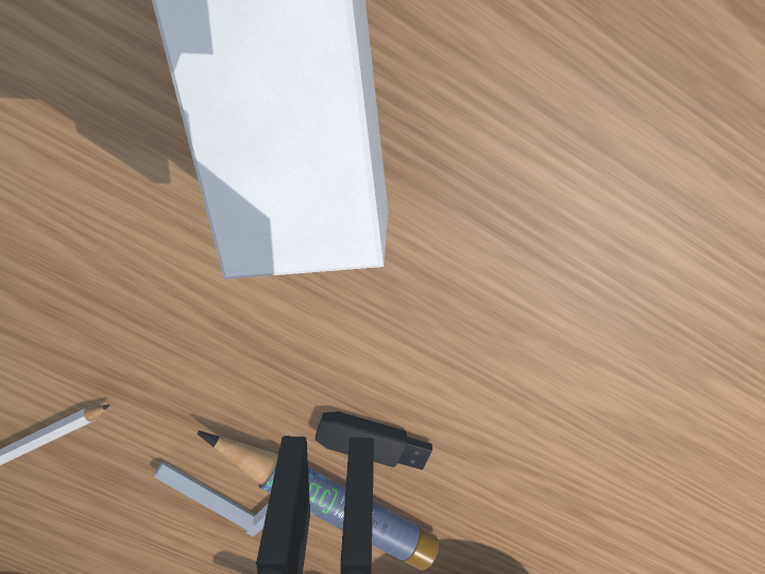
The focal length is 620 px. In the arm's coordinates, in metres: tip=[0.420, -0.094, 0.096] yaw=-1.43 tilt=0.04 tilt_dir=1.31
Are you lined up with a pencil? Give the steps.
Pencil: pixel (50, 433)
Where the gripper would land: (360, 271)
Error right in the picture ≈ -0.131 m
Error up in the picture ≈ -0.078 m
Picture right, in the arm's axes = (cos(yaw), sin(yaw)) = (cos(-1.43), sin(-1.43)) = (0.140, -0.990)
Picture up, in the arm's axes = (-sin(yaw), cos(yaw)) = (0.990, 0.140)
Move = error right × picture right + error up × picture up = -0.131 × (0.140, -0.990) + (-0.078) × (0.990, 0.140) = (-0.096, 0.119) m
Target = tip + move = (0.420, -0.094) + (-0.096, 0.119) = (0.324, 0.025) m
Length of the move = √((-0.096)² + 0.119²) = 0.153 m
Lined up (within 0.02 m)? 0.153 ≥ 0.02, so no
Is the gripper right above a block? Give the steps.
Block: pixel (281, 131)
Where the gripper would land: (360, 271)
Error right in the picture ≈ -0.017 m
Error up in the picture ≈ 0.063 m
Picture right, in the arm's axes = (cos(yaw), sin(yaw)) = (cos(-1.43), sin(-1.43)) = (0.140, -0.990)
Picture up, in the arm's axes = (-sin(yaw), cos(yaw)) = (0.990, 0.140)
Move = error right × picture right + error up × picture up = -0.017 × (0.140, -0.990) + 0.063 × (0.990, 0.140) = (0.060, 0.026) m
Target = tip + move = (0.420, -0.094) + (0.060, 0.026) = (0.480, -0.068) m
Length of the move = √(0.060² + 0.026²) = 0.065 m
Lined up (within 0.02 m)? 0.065 ≥ 0.02, so no
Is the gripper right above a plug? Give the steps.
Plug: pixel (385, 437)
Where the gripper would land: (360, 271)
Error right in the picture ≈ 0.011 m
Error up in the picture ≈ -0.072 m
Picture right, in the arm's axes = (cos(yaw), sin(yaw)) = (cos(-1.43), sin(-1.43)) = (0.140, -0.990)
Picture up, in the arm's axes = (-sin(yaw), cos(yaw)) = (0.990, 0.140)
Move = error right × picture right + error up × picture up = 0.011 × (0.140, -0.990) + (-0.072) × (0.990, 0.140) = (-0.070, -0.021) m
Target = tip + move = (0.420, -0.094) + (-0.070, -0.021) = (0.350, -0.115) m
Length of the move = √((-0.070)² + (-0.021)²) = 0.073 m
Lined up (within 0.02 m)? 0.073 ≥ 0.02, so no
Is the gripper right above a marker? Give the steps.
Marker: pixel (330, 504)
Where the gripper would land: (360, 271)
Error right in the picture ≈ -0.012 m
Error up in the picture ≈ -0.104 m
Picture right, in the arm's axes = (cos(yaw), sin(yaw)) = (cos(-1.43), sin(-1.43)) = (0.140, -0.990)
Picture up, in the arm's axes = (-sin(yaw), cos(yaw)) = (0.990, 0.140)
Move = error right × picture right + error up × picture up = -0.012 × (0.140, -0.990) + (-0.104) × (0.990, 0.140) = (-0.105, -0.003) m
Target = tip + move = (0.420, -0.094) + (-0.105, -0.003) = (0.315, -0.097) m
Length of the move = √((-0.105)² + (-0.003)²) = 0.105 m
Lined up (within 0.02 m)? 0.105 ≥ 0.02, so no
